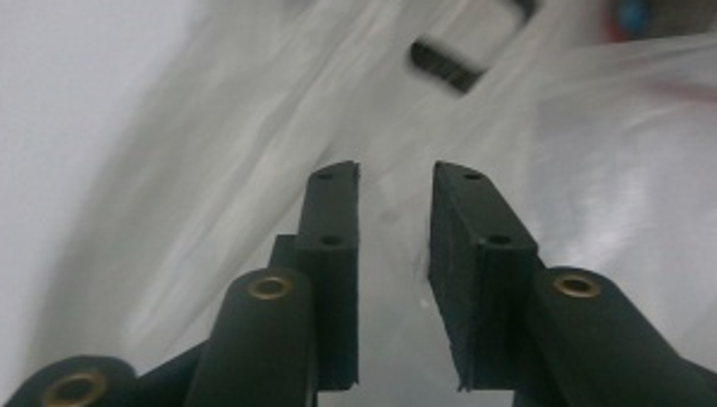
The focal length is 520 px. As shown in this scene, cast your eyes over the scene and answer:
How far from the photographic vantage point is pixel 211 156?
175 mm

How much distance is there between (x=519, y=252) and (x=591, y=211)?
64 millimetres

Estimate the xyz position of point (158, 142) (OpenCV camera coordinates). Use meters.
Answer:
(-0.070, -0.021, 0.183)

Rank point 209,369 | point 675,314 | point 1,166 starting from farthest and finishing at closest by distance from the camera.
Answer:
point 1,166
point 675,314
point 209,369

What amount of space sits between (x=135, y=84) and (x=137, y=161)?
0.034 metres

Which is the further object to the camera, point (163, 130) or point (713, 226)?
point (163, 130)

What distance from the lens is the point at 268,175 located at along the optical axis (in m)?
0.166

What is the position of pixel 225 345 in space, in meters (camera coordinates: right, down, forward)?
(-0.017, 0.018, 0.064)

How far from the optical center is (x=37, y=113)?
0.202m

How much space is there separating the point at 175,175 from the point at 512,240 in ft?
0.422

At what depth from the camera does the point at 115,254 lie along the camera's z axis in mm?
169

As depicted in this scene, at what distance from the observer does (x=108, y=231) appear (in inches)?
6.81

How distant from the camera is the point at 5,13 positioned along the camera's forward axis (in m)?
0.231

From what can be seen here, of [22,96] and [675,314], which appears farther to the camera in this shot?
[22,96]

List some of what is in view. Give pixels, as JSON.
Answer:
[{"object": "clear plastic bag", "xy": [694, 202]}]

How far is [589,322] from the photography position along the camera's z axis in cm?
6.7

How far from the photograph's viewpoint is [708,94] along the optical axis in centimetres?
13.6

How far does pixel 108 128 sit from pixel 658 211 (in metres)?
0.180
